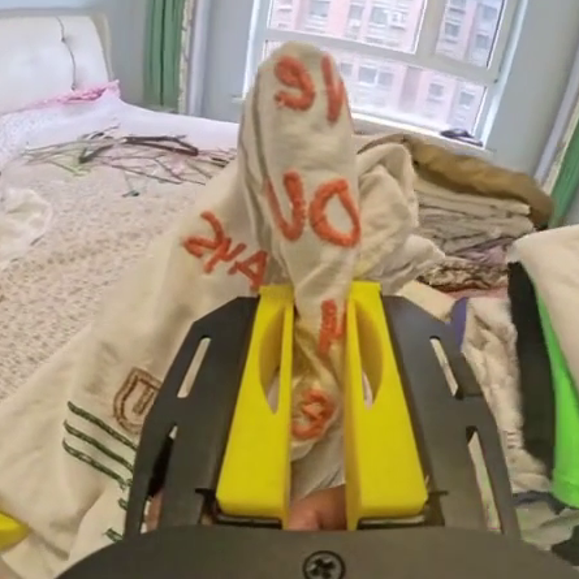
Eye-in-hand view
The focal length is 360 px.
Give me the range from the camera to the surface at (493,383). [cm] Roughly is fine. Roughly 42 centimeters.
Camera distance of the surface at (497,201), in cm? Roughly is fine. Roughly 79 centimeters.
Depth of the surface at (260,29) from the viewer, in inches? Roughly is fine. Roughly 100 inches.
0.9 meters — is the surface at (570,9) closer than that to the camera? No.
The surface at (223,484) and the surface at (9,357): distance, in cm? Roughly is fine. Roughly 74 centimeters.
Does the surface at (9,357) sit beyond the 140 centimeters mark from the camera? No.
